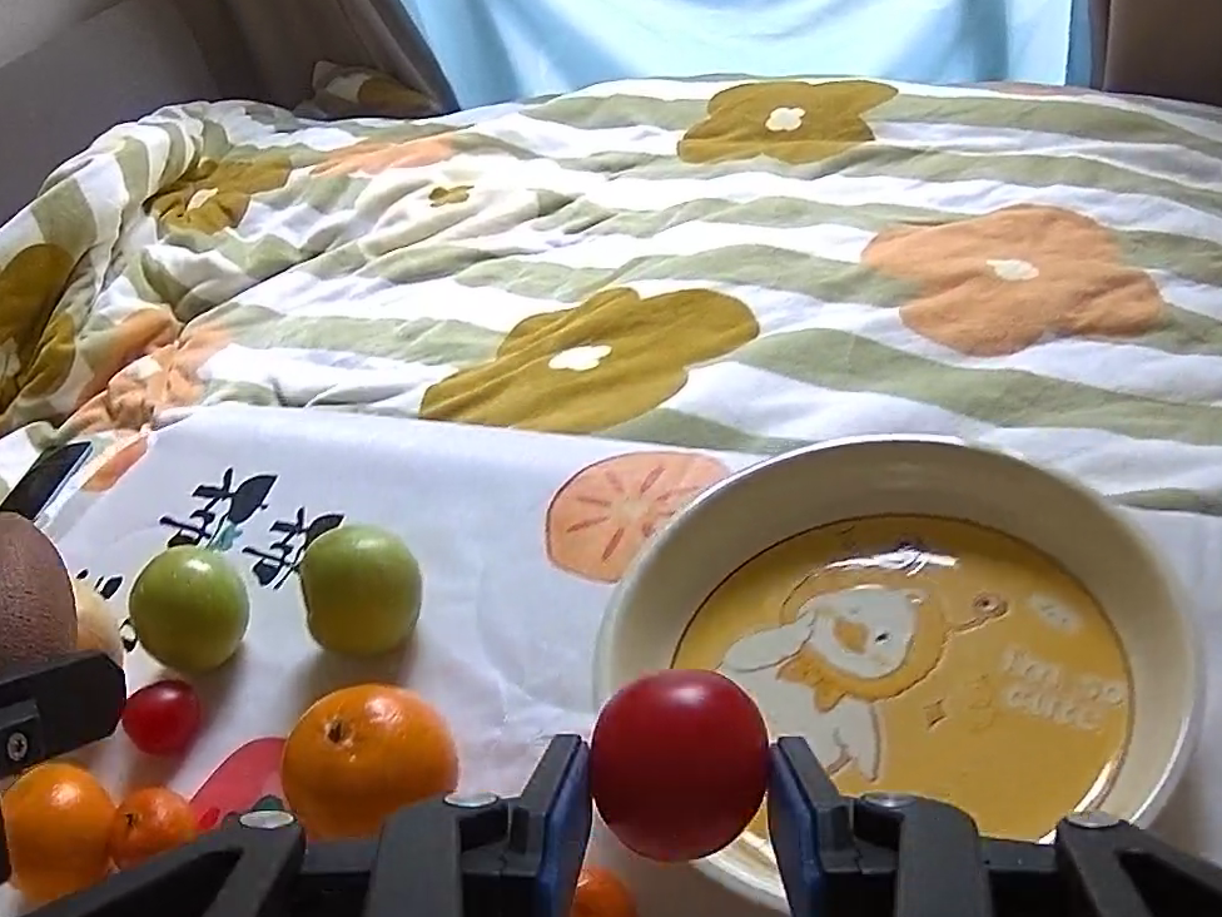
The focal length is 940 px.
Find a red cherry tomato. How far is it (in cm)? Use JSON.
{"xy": [682, 748], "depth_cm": 13.4}
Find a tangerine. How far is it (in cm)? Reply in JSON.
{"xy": [369, 748], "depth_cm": 28.0}
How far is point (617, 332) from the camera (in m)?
0.830
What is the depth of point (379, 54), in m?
1.593
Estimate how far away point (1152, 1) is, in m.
1.055
